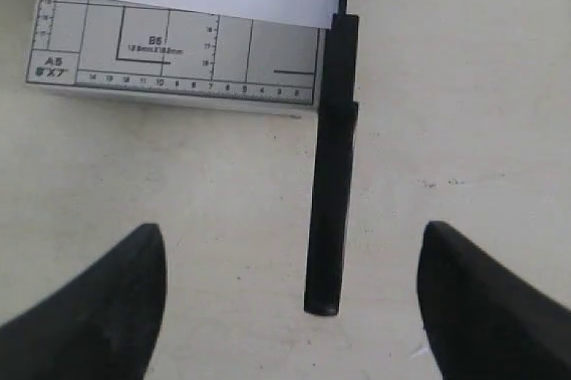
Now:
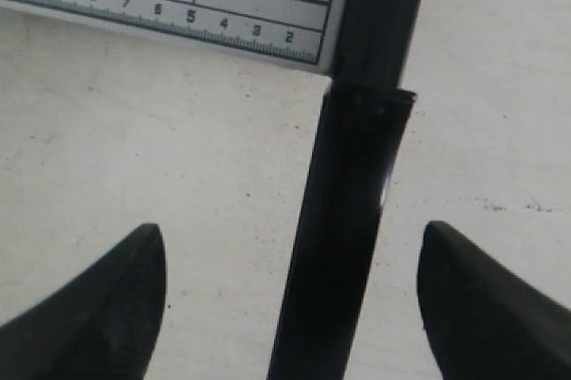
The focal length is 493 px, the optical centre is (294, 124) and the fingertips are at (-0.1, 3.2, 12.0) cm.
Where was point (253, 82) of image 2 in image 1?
[277, 129]
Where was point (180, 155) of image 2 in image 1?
[237, 178]
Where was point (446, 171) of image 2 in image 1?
[396, 166]
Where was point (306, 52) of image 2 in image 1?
[306, 99]
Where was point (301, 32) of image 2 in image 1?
[302, 89]
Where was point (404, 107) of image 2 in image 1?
[354, 109]
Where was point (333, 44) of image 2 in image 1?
[319, 93]
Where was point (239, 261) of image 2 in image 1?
[280, 241]
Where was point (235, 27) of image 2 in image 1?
[268, 91]
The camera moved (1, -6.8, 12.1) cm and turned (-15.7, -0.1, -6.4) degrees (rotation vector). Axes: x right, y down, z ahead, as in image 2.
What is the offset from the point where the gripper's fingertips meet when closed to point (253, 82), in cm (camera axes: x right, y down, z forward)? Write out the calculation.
Same point in image 1: (277, 129)
Lens distortion: small
Without the rotation = (277, 129) rotated by (15.7, 0.1, 6.4) degrees = (285, -11)
Parallax in y = -11 − 82 = -93 px
Pixels from centre = -11 − 124 = -135 px
Depth = (focal length × move down − pixels from centre × move ahead) ÷ parallax = (493 × (-6.8) − (-135) × 12.1) ÷ (-93) = (-3352.4 − (-1633.5)) ÷ (-93) = -1718.9 ÷ (-93) = 18.5 cm
Right of the camera = (x − centre x) × depth ÷ focal length = (253 − 294) × 18.5 ÷ 493 = -1.5 cm
Down from the camera = (y − centre y) × depth ÷ focal length = (82 − 124) × 18.5 ÷ 493 = -1.6 cm
From the fingertips = (right, down, depth) − fingertips = (-1.5, -1.6, 18.5) − (-0.1, 3.2, 12.0) = (-1.4, -4.8, 6.5) cm
Between the fingers? no
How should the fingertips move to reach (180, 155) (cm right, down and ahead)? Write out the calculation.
Same point in image 1: (237, 178)
Lens distortion: small
Without the rotation = (237, 178) rotated by (15.7, 0.1, 6.4) degrees = (239, 35)
Parallax in y = 35 − 155 = -120 px
Pixels from centre = 35 − 124 = -89 px
Depth = (focal length × move down − pixels from centre × move ahead) ÷ parallax = (493 × (-6.8) − (-89) × 12.1) ÷ (-120) = (-3352.4 − (-1076.9)) ÷ (-120) = -2275.5 ÷ (-120) = 19.0 cm
Right of the camera = (x − centre x) × depth ÷ focal length = (180 − 294) × 19.0 ÷ 493 = -4.4 cm
Down from the camera = (y − centre y) × depth ÷ focal length = (155 − 124) × 19.0 ÷ 493 = 1.2 cm
From the fingertips = (right, down, depth) − fingertips = (-4.4, 1.2, 19.0) − (-0.1, 3.2, 12.0) = (-4.3, -2.0, 7.0) cm
Between the fingers? no
